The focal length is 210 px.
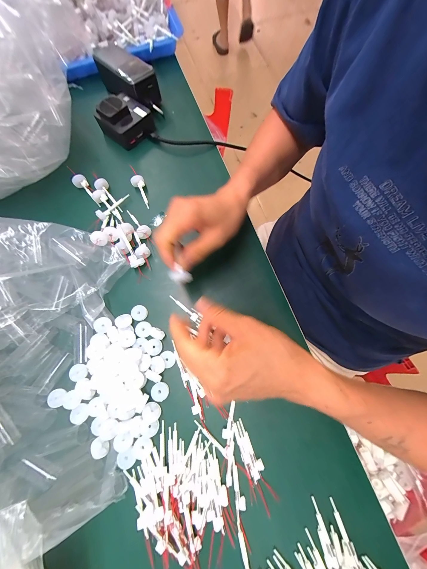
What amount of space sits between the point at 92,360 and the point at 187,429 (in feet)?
0.461

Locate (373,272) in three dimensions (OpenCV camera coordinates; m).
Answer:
(0.146, -0.011, 0.194)

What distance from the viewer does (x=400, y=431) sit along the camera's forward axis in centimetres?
17.9

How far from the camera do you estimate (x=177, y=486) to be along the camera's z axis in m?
0.226

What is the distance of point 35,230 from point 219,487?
0.386 metres

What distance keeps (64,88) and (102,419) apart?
0.443 meters

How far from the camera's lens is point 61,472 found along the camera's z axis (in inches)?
9.07

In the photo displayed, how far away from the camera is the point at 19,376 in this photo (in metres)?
0.263

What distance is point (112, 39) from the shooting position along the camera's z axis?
436 mm

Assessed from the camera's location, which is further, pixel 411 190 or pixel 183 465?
pixel 183 465

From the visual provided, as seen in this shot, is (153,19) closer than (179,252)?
No

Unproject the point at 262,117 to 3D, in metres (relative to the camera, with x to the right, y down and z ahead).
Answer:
(0.341, -1.164, 1.482)

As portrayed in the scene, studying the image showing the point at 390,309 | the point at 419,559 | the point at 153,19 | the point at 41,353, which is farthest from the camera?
the point at 419,559

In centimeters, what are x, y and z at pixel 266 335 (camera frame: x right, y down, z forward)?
(4.5, 4.3, 18.0)

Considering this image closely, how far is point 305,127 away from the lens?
0.936 ft

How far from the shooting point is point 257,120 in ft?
4.877

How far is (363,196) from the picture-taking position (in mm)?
185

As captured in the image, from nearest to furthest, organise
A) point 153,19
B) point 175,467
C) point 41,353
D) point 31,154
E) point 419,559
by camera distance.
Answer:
point 175,467 → point 41,353 → point 31,154 → point 153,19 → point 419,559

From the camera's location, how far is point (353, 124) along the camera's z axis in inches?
6.88

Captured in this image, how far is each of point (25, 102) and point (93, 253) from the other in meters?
0.222

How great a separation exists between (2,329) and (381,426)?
38.9cm

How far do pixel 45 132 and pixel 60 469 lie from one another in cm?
44.2

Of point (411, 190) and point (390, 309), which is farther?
point (390, 309)
